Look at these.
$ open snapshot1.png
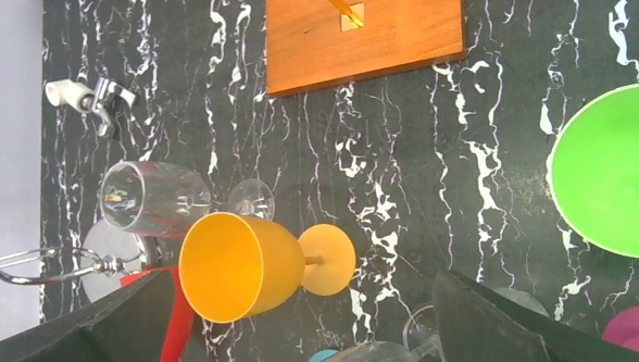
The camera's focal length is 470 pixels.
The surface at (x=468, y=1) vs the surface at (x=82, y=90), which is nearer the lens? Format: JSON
{"estimate": "surface at (x=468, y=1)"}
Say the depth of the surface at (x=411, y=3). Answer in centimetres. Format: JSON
{"estimate_cm": 45.5}
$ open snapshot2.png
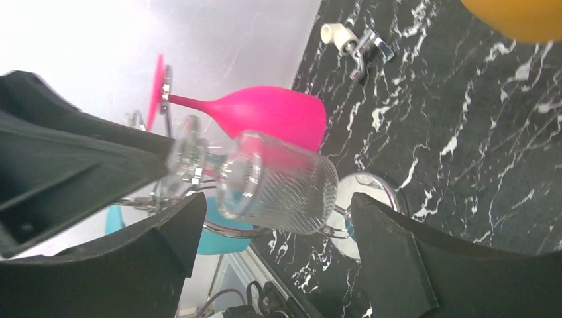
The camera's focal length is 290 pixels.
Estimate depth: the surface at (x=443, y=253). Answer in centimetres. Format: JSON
{"estimate_cm": 6.9}
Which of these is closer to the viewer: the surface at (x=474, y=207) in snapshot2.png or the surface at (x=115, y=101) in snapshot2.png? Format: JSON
{"estimate": "surface at (x=474, y=207) in snapshot2.png"}
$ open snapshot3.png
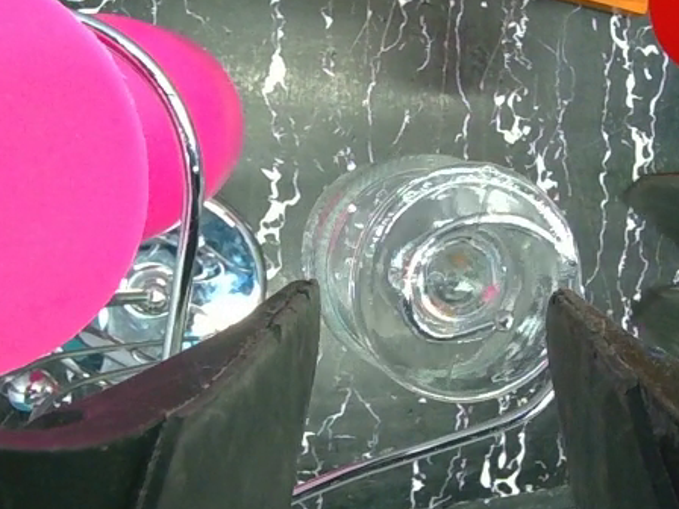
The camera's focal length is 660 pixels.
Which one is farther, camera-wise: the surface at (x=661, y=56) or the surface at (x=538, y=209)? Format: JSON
{"estimate": "surface at (x=661, y=56)"}
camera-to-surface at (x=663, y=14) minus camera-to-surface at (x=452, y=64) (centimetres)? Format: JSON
{"estimate_cm": -17.7}
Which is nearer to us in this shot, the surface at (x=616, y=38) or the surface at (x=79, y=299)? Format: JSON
{"estimate": "surface at (x=79, y=299)"}
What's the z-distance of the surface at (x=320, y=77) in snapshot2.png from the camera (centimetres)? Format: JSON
{"estimate_cm": 59.5}
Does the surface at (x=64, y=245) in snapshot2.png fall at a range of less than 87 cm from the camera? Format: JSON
{"estimate": true}
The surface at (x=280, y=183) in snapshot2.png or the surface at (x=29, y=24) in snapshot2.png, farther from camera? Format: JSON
{"estimate": "surface at (x=29, y=24) in snapshot2.png"}
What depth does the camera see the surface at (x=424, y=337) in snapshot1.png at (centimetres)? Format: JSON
{"estimate_cm": 43.3}
